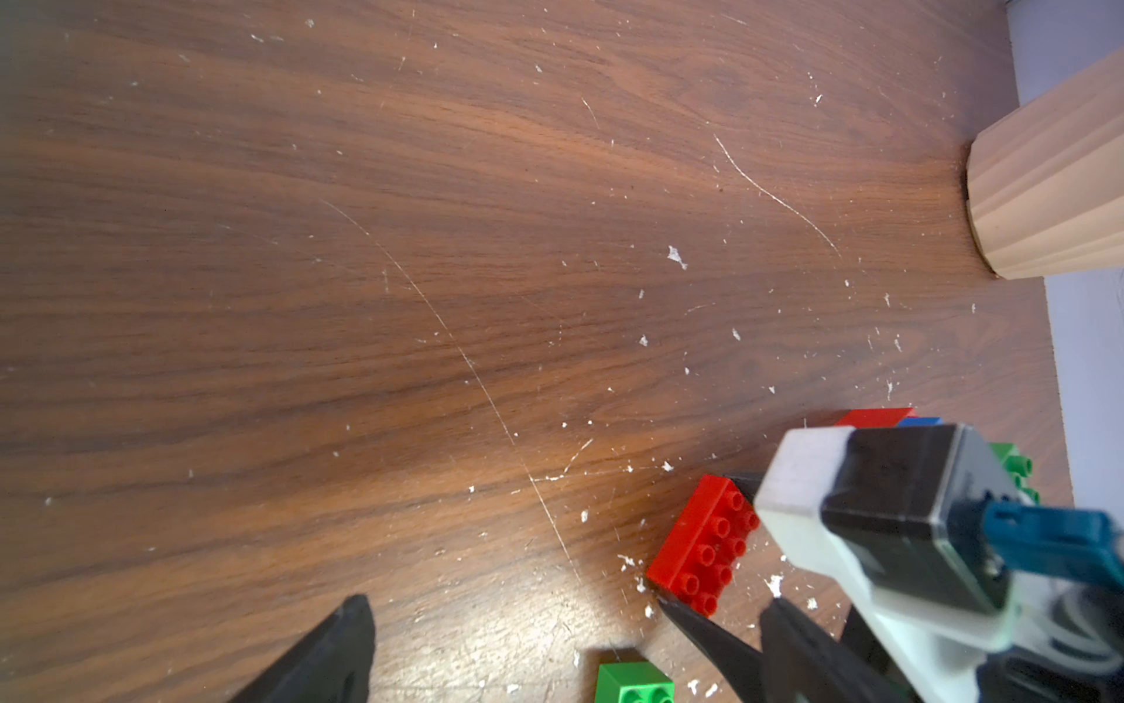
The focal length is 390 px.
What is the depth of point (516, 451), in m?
0.181
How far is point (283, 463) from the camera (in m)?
0.143
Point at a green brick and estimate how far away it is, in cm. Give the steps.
Pixel: (634, 682)
Edges: (597, 682), (672, 682)
Span in pixels = 672 − 597 = 75 px
True span ≈ 3.6 cm
Depth = focal length × true span / span in pixels = 390 × 3.6 / 75 = 18.7 cm
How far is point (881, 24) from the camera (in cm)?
35.7
